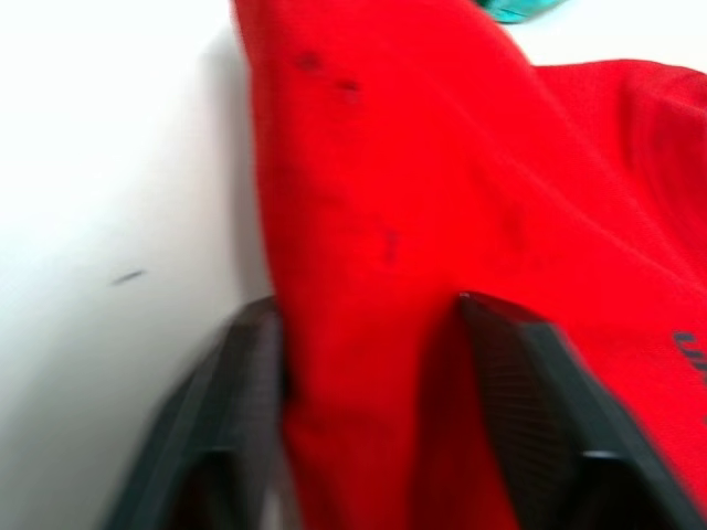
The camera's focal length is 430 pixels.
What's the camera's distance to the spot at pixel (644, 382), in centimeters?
10.6 cm

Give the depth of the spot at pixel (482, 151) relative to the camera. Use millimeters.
112 mm

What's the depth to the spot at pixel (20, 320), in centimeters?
8.8 cm

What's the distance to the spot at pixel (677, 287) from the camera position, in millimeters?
120 mm

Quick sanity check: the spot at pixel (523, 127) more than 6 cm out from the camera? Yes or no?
yes

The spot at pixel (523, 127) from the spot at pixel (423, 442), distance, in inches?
3.7 in

